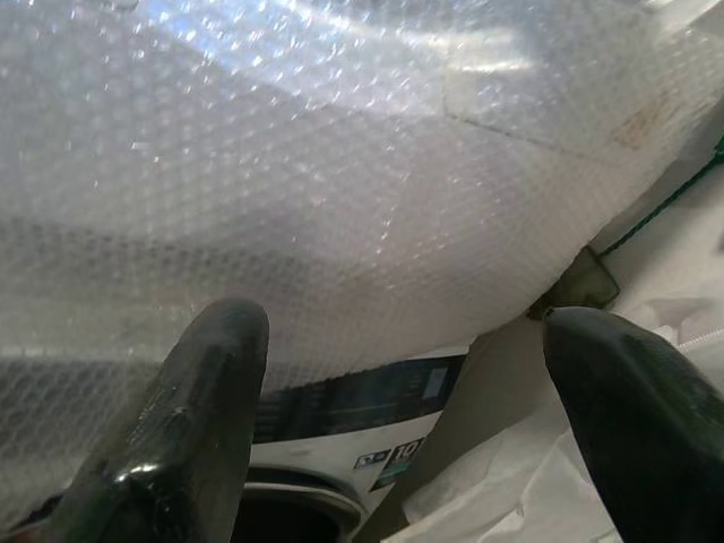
the depth at pixel [95, 198]? Reply in plain English.
That's 20.4 cm.
Is pixel [11, 70] farther from the camera than pixel [569, 57], or is it the other way around? Reply in plain English.
Pixel [569, 57], by depth.
From the camera's point of view, is pixel [490, 266] or pixel [146, 313] farther away? Reply in plain English.
Pixel [490, 266] is the farther one.
Tell me the distance from the viewpoint to pixel [215, 446]. Reply in plain English.
That's 6.5 cm.
how about pixel [627, 358], is it farther than 4.1 cm from the camera
(Y/N)
Y.
Can you measure pixel [11, 70] to pixel [627, 358]? Reply in plain English.
21.2 cm
I'm wondering how far pixel [490, 266] is from pixel [215, 446]. Reply in plain English.
About 29.2 cm.
